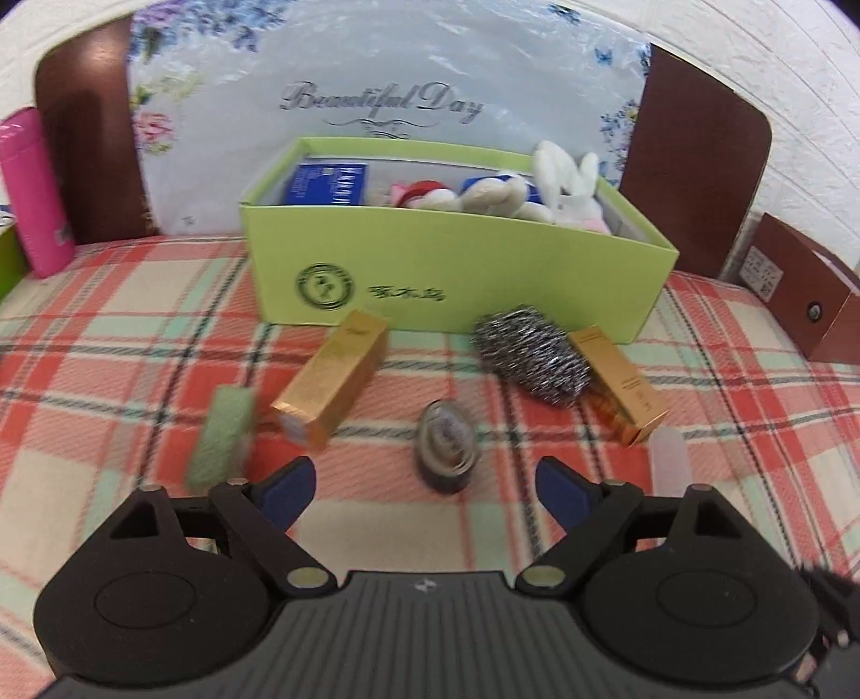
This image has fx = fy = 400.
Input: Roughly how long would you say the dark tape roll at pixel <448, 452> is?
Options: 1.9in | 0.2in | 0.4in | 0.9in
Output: 1.9in
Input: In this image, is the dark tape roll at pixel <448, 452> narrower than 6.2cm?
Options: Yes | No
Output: Yes
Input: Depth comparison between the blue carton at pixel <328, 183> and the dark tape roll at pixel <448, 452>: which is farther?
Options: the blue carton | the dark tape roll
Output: the blue carton
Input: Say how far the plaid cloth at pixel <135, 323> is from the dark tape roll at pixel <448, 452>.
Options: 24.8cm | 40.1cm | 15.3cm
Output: 24.8cm
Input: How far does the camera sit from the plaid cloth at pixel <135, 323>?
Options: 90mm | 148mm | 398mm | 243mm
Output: 243mm
